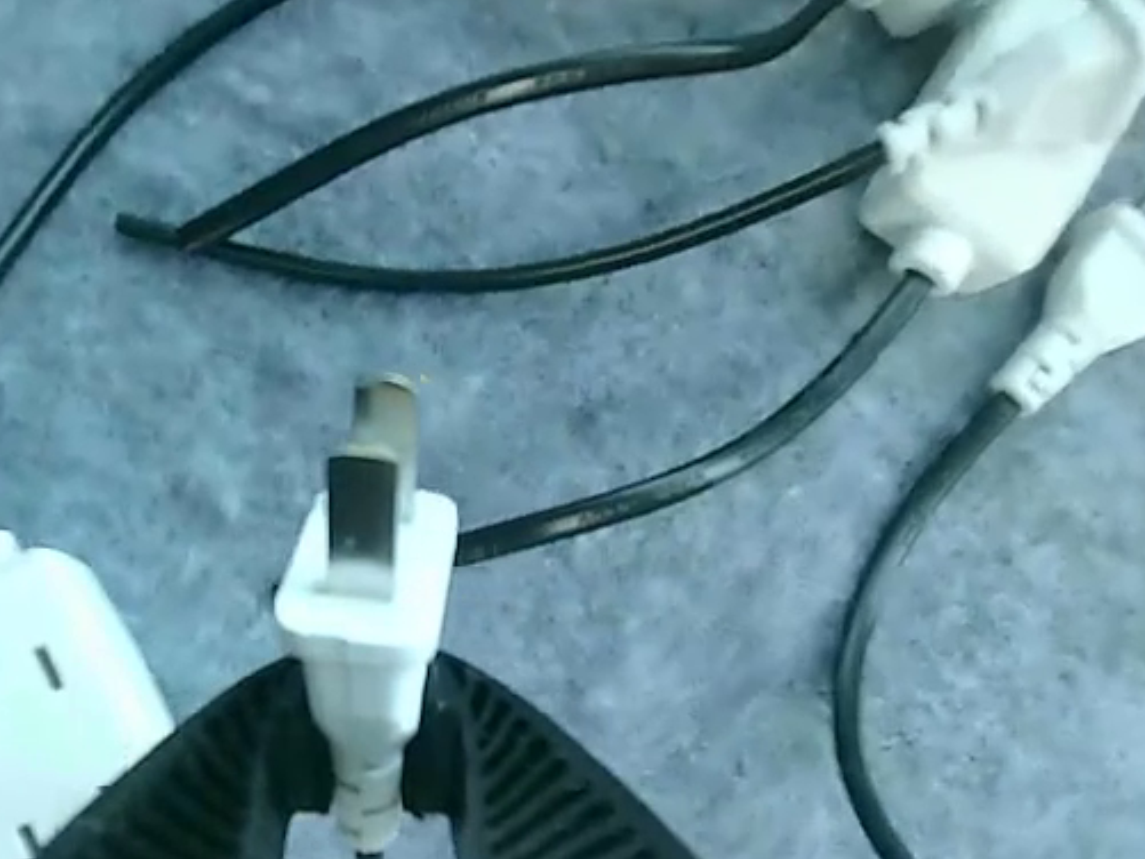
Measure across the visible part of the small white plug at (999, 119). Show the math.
Actual span ≈ 3.1 cm
Opposite edges: (935, 77), (1093, 182)
Span in pixels = √((1093 − 935)² + (182 − 77)²) = 190 px
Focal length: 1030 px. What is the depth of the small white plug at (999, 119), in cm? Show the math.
Distance = focal length × actual span ÷ span in pixels = 1030 × 3.1 ÷ 190 = 16.8 cm
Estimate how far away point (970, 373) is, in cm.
18.8
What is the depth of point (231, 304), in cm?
17.3
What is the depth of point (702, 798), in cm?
17.4
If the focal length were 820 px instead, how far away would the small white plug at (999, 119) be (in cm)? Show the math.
Distance = focal length × actual span ÷ span in pixels = 820 × 3.1 ÷ 190 = 13.4 cm
